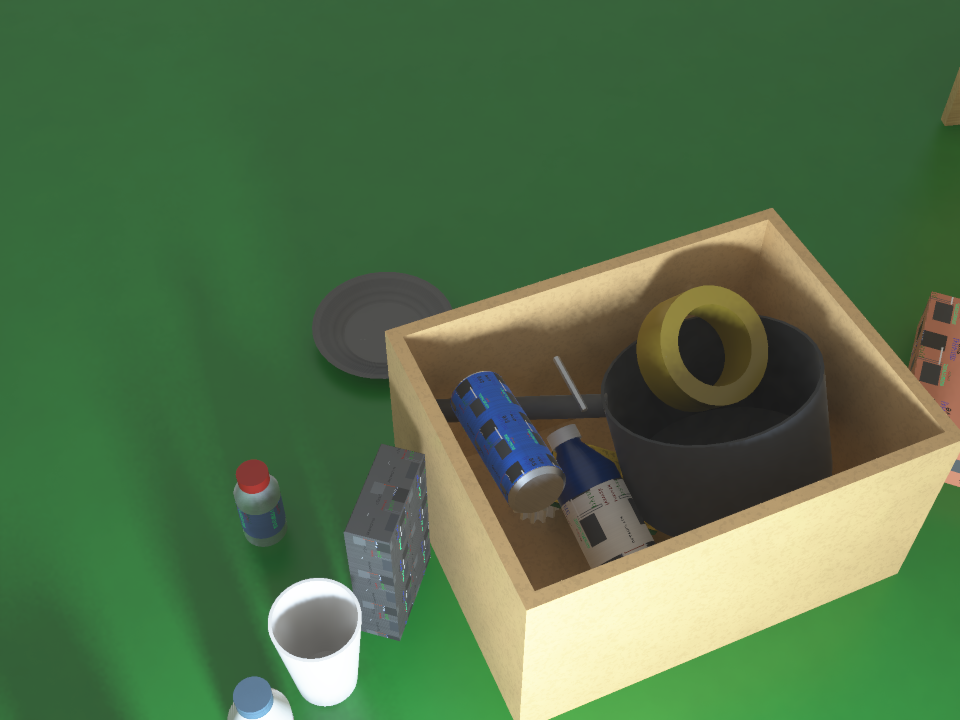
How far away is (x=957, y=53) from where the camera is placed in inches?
67.44

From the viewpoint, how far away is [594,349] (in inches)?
48.24

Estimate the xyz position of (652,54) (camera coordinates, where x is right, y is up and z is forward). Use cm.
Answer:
(23.9, 42.3, 171.1)

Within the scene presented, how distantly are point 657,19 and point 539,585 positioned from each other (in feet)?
3.064

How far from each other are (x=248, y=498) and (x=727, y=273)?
0.513 m

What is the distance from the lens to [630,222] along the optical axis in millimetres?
1498

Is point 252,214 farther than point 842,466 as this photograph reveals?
Yes

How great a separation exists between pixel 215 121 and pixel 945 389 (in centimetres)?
95.9

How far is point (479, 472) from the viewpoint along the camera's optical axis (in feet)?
4.135

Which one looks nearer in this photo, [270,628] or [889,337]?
[270,628]

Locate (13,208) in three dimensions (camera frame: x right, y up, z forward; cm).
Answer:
(-57.1, 18.5, 151.3)

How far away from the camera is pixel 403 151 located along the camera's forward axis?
158.1cm

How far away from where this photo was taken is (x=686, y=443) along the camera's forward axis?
122.0 centimetres

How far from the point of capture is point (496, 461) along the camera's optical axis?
40.67 inches

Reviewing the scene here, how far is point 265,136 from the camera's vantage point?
159.9 cm

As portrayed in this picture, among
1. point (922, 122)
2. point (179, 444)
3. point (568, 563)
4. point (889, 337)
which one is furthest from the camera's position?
point (922, 122)

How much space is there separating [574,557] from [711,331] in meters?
0.256
